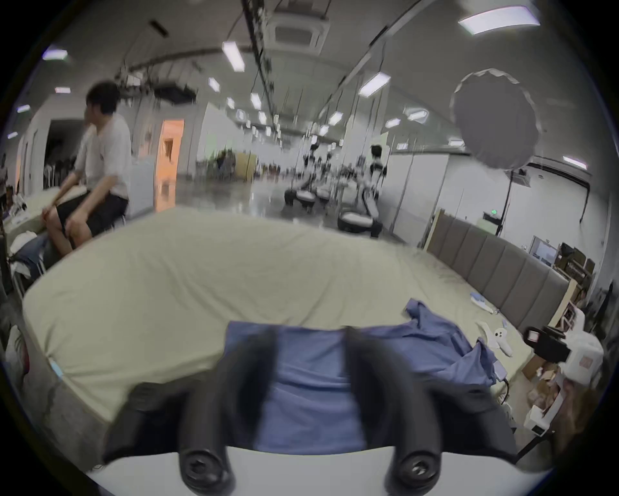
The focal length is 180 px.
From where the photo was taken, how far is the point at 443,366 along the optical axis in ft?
0.991

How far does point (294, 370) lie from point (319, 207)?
469.3cm

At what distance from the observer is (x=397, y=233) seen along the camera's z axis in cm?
343.3

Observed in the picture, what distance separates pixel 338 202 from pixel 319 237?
417.5 cm

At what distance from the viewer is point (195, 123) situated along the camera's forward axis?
4.762 meters

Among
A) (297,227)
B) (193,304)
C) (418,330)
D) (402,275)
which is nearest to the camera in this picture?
(193,304)

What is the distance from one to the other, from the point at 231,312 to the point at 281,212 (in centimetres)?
323.1

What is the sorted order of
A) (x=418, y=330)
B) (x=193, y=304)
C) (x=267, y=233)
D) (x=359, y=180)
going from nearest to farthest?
(x=193, y=304), (x=418, y=330), (x=267, y=233), (x=359, y=180)

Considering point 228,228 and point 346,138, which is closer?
point 228,228

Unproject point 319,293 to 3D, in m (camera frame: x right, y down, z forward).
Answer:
(0.028, 0.128, 0.517)

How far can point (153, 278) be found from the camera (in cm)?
37.7

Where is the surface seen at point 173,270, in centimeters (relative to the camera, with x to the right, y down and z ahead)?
(-39.5, 6.4, 43.7)

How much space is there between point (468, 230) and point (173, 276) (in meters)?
1.527

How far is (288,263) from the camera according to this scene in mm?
643

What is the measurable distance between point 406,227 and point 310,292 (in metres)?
3.273

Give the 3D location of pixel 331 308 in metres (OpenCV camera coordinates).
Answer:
(0.058, 0.158, 0.463)

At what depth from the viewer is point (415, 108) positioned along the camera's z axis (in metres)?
5.217

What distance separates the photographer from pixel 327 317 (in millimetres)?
429

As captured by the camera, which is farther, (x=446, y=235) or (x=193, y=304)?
(x=446, y=235)

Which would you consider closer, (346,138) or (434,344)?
(434,344)

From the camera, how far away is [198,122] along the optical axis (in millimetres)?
4758

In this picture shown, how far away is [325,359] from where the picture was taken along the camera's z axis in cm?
30.2

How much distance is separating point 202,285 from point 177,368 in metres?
0.246
